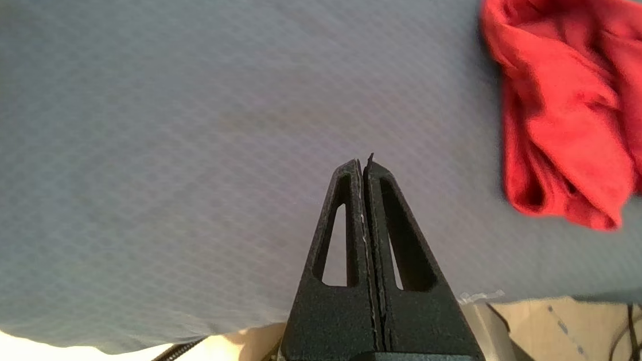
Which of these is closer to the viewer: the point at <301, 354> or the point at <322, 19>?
It's the point at <301, 354>.

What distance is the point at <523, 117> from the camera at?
I'd estimate 247 millimeters.

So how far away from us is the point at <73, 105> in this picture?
Maybe 195 millimeters.

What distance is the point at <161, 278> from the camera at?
Somewhere near 213 millimeters.

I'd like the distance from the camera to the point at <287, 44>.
About 226 millimeters from the camera.

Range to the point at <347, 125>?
It's 234 millimeters away.

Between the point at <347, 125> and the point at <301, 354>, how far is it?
Looks like 180 millimeters.

